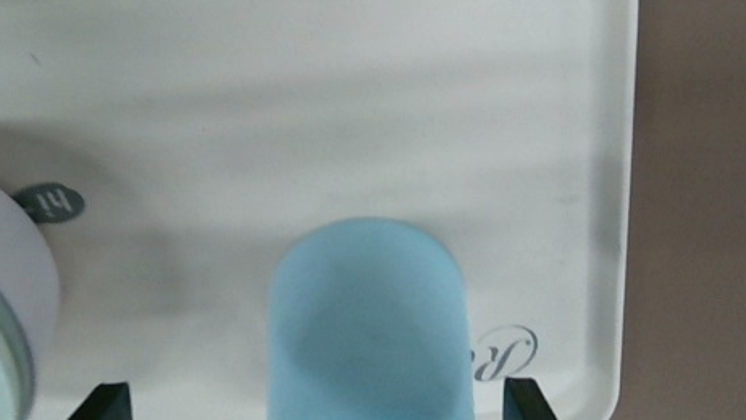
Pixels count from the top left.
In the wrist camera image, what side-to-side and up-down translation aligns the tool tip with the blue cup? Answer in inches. Right by 0.5 inches, up by 0.2 inches.
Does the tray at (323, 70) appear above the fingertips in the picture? Yes.
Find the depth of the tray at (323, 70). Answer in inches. 7.9 inches.
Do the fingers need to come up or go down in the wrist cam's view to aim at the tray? Up.
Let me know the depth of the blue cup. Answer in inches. 6.5 inches.
